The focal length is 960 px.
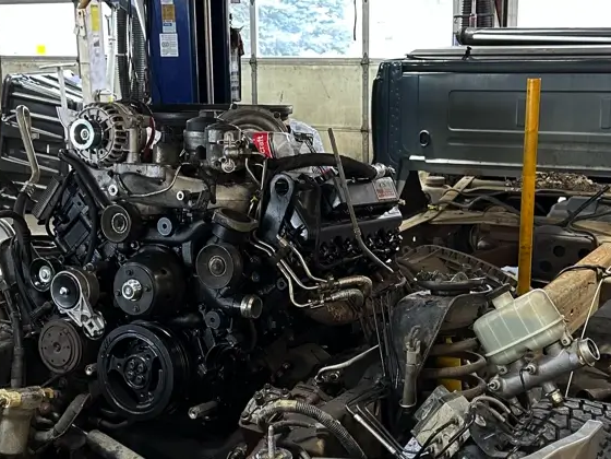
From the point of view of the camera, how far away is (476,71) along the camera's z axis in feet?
16.6

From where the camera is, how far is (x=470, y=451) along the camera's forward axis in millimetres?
2547

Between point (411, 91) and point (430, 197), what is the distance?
696 mm

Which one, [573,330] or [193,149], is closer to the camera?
[193,149]

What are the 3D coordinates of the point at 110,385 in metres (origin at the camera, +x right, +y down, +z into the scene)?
(-0.64, 0.51, 3.16)

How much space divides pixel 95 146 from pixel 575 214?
2882 mm

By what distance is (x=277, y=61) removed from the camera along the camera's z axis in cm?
1118

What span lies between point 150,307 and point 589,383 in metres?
2.51

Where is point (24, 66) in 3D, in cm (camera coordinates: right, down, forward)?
(-384, -223, 1302)

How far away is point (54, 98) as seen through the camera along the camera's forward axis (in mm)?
8315

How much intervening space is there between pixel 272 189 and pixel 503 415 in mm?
987

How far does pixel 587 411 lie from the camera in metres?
2.70

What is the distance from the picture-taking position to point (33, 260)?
3334mm

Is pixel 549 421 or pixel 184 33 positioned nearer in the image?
pixel 549 421

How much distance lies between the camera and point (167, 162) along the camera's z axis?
10.7 ft

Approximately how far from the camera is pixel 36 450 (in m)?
3.10

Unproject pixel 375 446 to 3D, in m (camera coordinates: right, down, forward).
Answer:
(0.21, 0.66, 2.92)

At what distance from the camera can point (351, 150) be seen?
1085 cm

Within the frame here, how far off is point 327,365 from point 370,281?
0.33 meters

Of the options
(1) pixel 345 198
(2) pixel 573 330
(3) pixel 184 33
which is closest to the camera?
(1) pixel 345 198

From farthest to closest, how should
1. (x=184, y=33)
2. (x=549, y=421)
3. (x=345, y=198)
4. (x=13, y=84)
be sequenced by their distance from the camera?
(x=13, y=84) → (x=184, y=33) → (x=345, y=198) → (x=549, y=421)

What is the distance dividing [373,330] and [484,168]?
195cm
